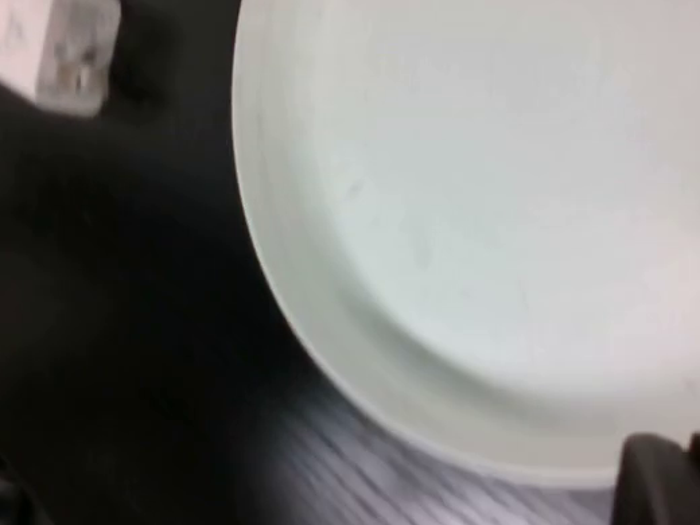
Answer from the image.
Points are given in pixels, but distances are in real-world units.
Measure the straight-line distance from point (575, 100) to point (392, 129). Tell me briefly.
roughly 5.5 cm
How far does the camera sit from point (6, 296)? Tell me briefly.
Its depth is about 38.1 cm.
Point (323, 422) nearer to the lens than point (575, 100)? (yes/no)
No.
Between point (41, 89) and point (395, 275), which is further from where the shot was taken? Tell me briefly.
Point (41, 89) is deeper.
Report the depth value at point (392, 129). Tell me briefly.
Approximately 23.8 cm.
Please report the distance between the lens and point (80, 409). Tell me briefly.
34.2 cm from the camera.
